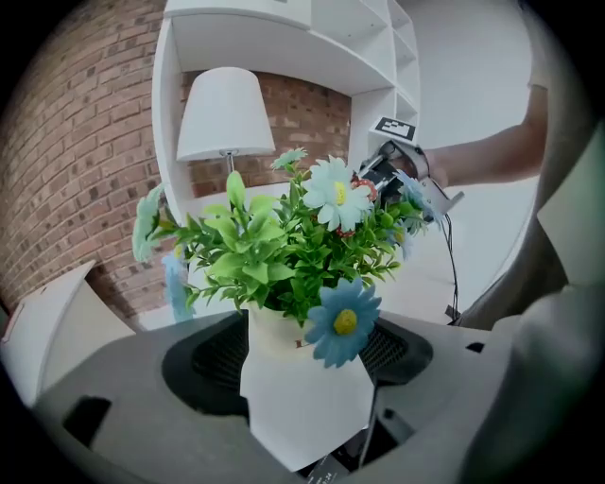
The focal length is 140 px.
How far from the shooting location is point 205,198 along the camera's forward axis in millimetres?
421

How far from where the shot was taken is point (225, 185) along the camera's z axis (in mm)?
501

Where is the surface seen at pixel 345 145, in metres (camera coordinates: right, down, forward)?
(0.241, -0.557, 0.714)

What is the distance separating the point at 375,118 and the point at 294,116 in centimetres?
35.4

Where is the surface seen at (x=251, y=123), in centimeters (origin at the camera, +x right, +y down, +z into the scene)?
(-9.5, -21.8, 21.0)

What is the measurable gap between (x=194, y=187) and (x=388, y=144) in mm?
600

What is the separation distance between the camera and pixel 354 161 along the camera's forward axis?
25.44 inches

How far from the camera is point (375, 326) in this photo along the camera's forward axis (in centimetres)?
6.1

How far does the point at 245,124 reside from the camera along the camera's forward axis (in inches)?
7.92

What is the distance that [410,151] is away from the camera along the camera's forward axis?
0.13 m

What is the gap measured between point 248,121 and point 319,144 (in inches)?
21.20

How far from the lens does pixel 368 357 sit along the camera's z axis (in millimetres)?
67

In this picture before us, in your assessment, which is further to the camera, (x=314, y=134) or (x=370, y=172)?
(x=314, y=134)

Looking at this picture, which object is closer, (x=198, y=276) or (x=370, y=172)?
(x=370, y=172)

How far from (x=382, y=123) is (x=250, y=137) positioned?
0.703 feet

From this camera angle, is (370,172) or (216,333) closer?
(216,333)

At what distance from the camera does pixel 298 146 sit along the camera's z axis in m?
0.59
